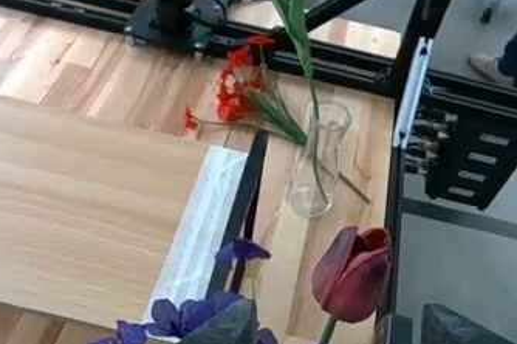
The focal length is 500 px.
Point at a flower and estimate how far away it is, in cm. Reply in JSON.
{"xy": [350, 276], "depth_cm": 22.7}
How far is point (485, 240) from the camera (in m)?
1.791
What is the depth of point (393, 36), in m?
0.853
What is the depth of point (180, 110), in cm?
69.7
